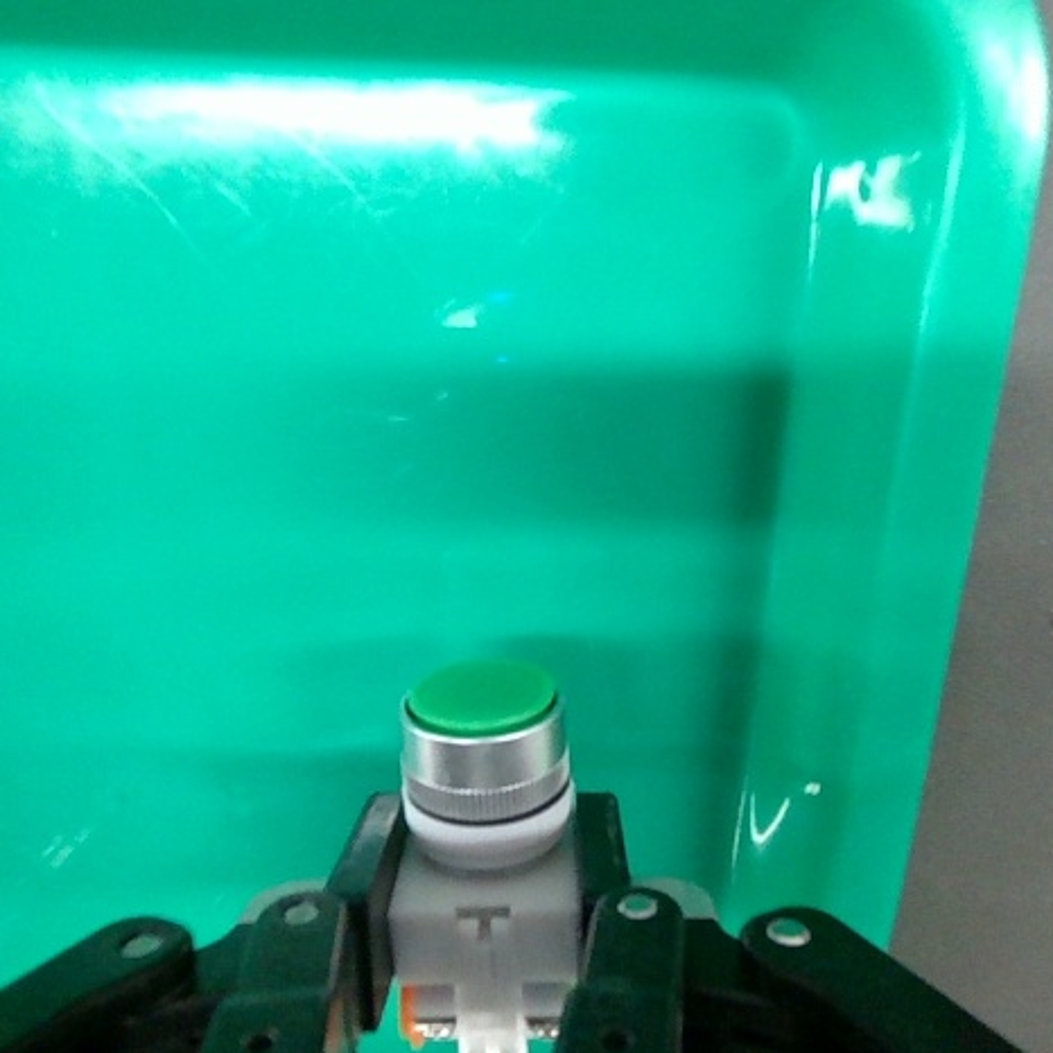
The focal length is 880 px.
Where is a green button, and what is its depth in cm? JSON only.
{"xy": [484, 699], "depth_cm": 14.2}
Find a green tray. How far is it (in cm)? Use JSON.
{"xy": [294, 355], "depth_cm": 15.7}
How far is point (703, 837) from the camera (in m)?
0.192
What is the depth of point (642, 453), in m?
0.165
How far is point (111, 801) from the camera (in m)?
0.186
